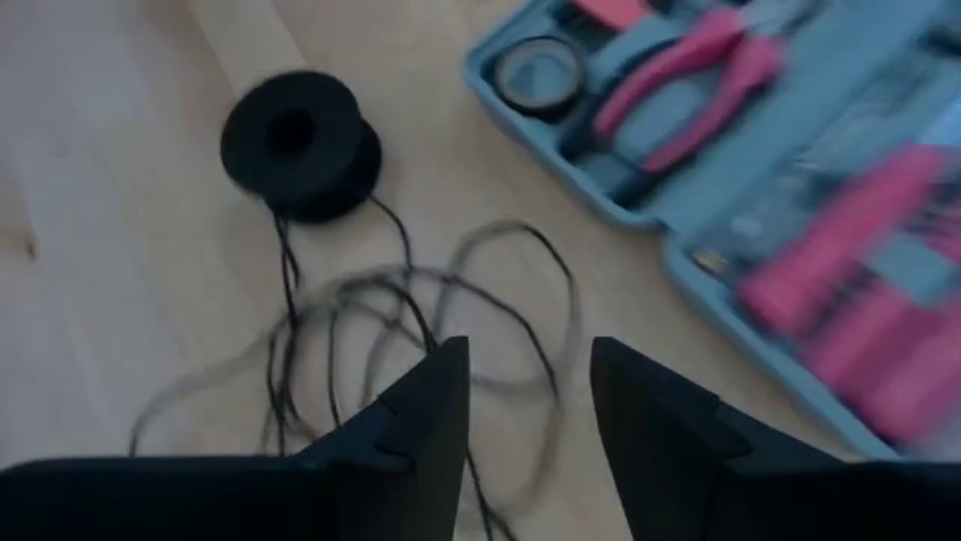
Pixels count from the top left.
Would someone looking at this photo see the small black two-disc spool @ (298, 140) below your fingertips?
no
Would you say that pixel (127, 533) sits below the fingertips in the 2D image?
yes
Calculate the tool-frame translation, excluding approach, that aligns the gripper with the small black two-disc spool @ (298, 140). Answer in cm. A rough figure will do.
left by 10, then up by 3
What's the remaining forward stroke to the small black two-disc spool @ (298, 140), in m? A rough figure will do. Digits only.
0.14
